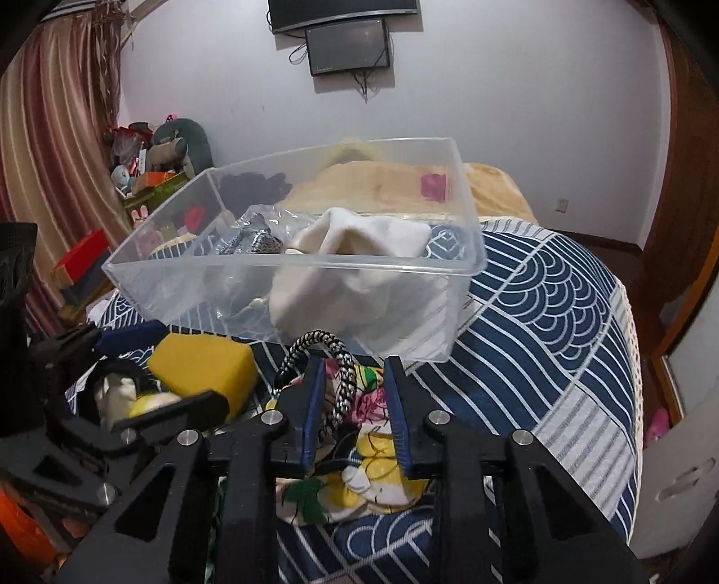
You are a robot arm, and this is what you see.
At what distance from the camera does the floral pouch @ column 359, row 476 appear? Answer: 102 millimeters.
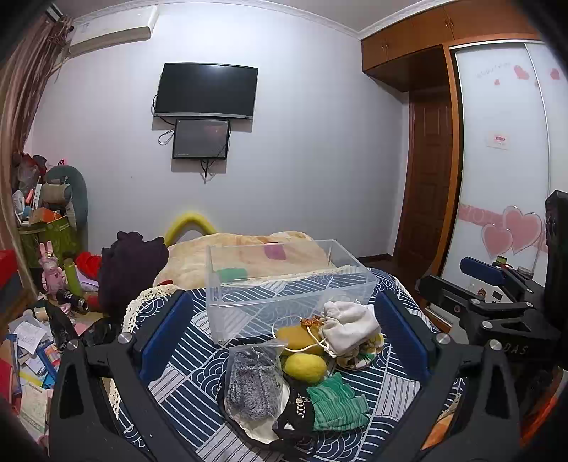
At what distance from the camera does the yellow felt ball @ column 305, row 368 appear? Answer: 208 millimeters.
